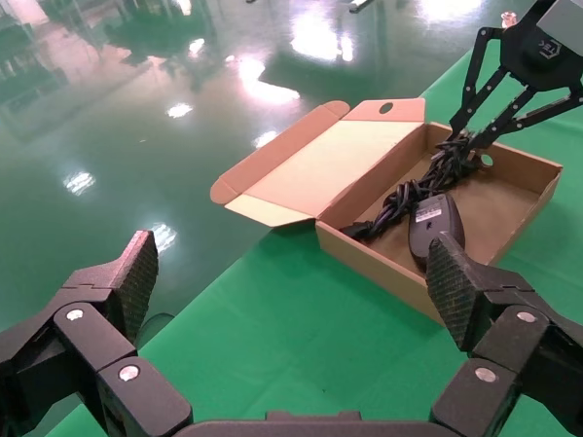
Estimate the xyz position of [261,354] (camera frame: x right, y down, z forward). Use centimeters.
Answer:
(-3.2, 14.4, 44.3)

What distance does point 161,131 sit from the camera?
7.051ft

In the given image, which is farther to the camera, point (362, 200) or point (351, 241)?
point (362, 200)

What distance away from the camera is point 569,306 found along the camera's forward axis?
0.440 metres

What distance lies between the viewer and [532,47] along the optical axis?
41.6cm

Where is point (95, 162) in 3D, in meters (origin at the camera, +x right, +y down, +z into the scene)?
(-0.982, -0.283, 2.066)

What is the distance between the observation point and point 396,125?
0.643 m

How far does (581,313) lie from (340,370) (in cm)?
24.6

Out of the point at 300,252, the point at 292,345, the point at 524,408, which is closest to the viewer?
the point at 524,408

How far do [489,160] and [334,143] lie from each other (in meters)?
0.222

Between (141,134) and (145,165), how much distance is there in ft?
0.833

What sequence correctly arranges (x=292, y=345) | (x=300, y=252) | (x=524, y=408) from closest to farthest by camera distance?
(x=524, y=408) → (x=292, y=345) → (x=300, y=252)

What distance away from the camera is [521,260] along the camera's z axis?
1.588 feet

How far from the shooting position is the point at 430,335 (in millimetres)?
430

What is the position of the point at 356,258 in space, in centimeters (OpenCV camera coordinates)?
(7.2, 4.5, 47.8)

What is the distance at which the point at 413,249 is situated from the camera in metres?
0.497

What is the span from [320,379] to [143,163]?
5.942 feet

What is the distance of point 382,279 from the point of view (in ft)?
1.531

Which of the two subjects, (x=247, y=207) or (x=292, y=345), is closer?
(x=292, y=345)

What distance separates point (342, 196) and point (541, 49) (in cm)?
25.0

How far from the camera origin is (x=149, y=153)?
205.7 cm

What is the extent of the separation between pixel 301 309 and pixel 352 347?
0.070 meters

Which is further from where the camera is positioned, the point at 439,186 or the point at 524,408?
the point at 439,186
